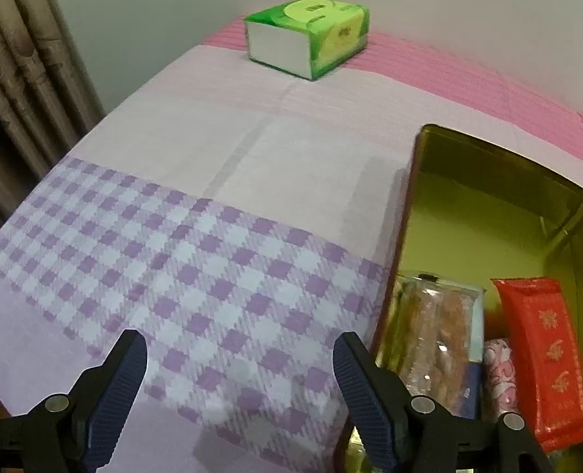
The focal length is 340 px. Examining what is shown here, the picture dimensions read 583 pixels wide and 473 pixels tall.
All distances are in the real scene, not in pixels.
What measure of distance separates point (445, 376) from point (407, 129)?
23.4 centimetres

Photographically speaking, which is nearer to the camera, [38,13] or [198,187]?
[198,187]

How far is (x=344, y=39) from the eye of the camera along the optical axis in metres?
0.352

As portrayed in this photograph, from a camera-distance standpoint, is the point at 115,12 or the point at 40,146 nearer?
the point at 115,12

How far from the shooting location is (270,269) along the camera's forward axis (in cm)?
21.5

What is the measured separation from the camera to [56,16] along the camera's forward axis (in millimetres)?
585

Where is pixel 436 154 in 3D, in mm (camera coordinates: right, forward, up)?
(117, 250, 65)

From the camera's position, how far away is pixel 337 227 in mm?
235

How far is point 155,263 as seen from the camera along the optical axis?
21.8 centimetres

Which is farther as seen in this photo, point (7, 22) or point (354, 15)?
point (7, 22)

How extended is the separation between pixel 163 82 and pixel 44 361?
32.8 cm

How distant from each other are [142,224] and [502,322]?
0.266 m

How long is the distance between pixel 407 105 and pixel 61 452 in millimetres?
378

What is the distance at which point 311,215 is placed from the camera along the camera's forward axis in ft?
0.788

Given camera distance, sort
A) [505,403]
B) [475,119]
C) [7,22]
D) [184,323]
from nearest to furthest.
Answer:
[505,403] < [184,323] < [475,119] < [7,22]

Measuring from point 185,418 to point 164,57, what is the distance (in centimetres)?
72.0

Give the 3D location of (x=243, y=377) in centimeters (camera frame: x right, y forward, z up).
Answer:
(-2.5, 17.6, -7.8)

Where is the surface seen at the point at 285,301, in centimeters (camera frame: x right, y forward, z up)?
(-0.3, 20.3, -3.9)

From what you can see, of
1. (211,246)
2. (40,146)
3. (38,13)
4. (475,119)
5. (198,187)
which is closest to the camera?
(211,246)

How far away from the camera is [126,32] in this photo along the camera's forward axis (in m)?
0.607

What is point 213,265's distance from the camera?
0.216m

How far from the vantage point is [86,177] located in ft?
0.876

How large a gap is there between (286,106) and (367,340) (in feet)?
0.763
